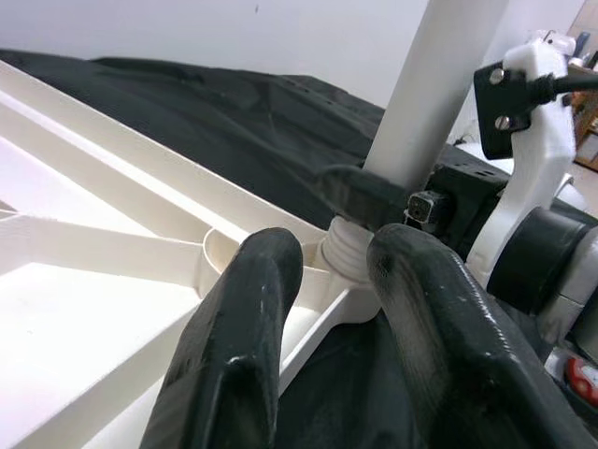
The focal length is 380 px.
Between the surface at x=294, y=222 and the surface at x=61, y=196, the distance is 15.2 cm.
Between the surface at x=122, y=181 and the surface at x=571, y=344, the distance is 25.7 cm.
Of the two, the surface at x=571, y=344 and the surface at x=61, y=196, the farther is the surface at x=61, y=196.
